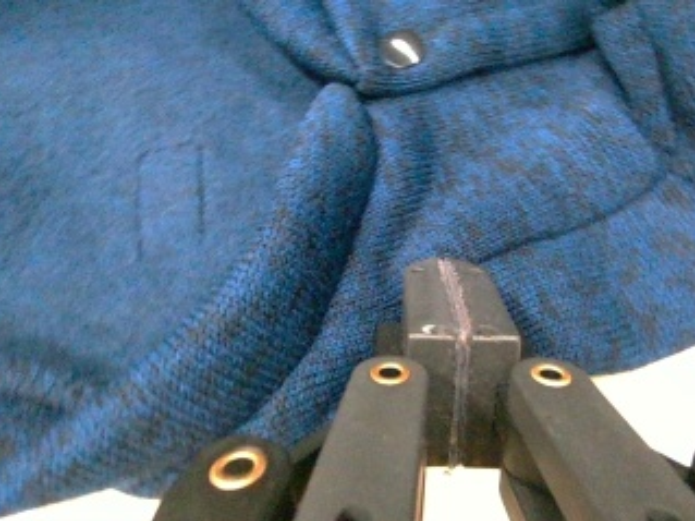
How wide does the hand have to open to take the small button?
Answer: 1.2 centimetres wide.
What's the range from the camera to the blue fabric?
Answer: Somewhere near 12.1 centimetres.
